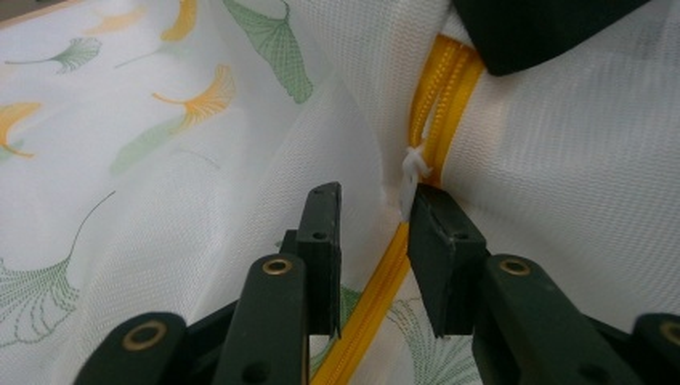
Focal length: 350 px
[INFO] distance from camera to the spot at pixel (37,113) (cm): 21.4
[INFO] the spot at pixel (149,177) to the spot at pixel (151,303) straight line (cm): 7.0
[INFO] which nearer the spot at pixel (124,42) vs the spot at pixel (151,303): spot at pixel (151,303)
